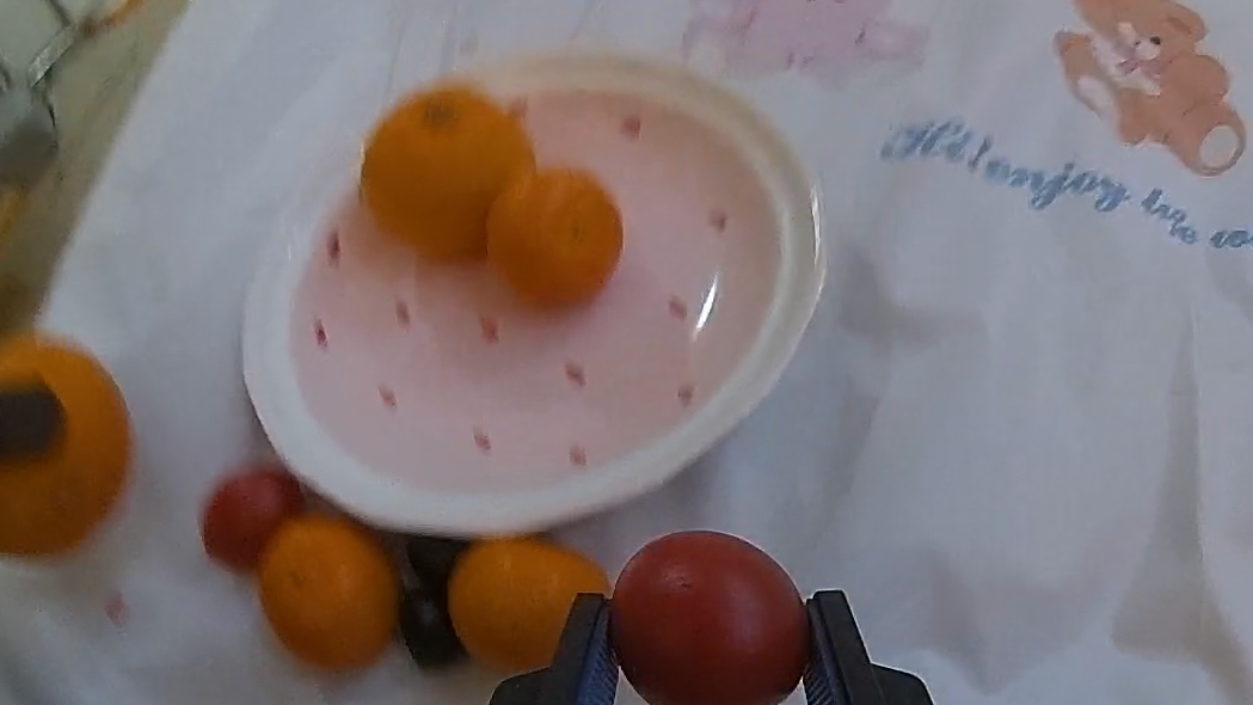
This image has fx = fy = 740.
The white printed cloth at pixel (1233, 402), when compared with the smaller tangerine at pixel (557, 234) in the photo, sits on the right.
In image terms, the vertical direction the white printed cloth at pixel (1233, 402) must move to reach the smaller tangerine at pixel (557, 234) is up.
